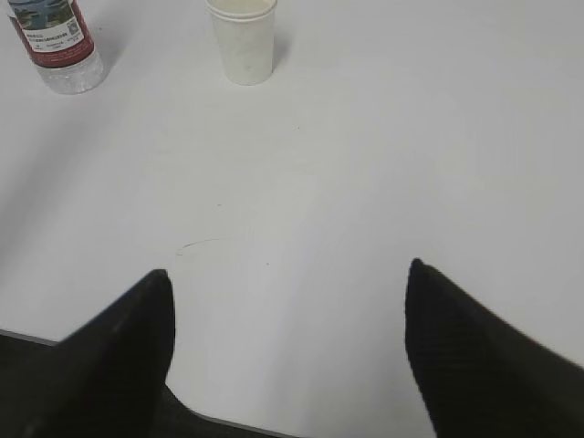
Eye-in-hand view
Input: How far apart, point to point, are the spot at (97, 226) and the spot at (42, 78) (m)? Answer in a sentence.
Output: My estimate is 0.200 m.
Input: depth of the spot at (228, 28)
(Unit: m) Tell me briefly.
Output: Estimated at 0.431 m.
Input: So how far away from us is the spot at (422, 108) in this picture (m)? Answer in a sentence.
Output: The depth is 0.477 m.
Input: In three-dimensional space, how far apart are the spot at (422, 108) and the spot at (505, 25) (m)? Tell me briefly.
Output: Close to 0.201 m.
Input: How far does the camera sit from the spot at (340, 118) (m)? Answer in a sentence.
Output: Its depth is about 0.468 m.
